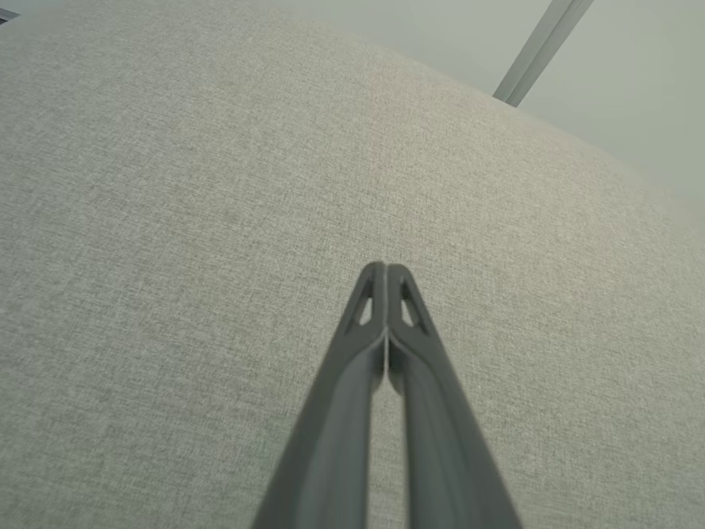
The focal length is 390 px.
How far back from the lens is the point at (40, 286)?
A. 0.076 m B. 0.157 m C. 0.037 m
B
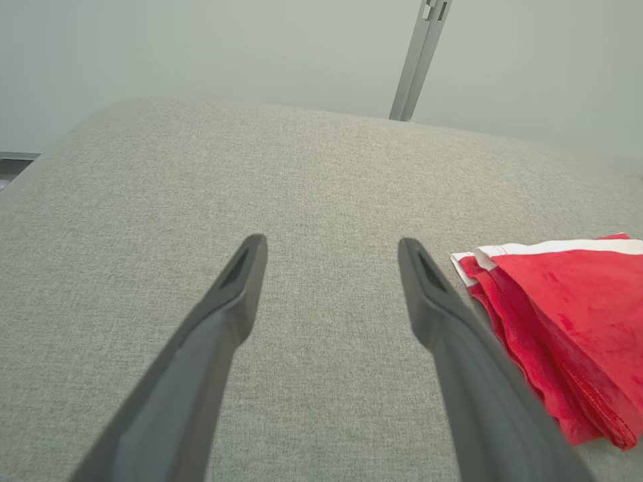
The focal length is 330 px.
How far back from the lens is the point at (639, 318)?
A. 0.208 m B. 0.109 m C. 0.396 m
A
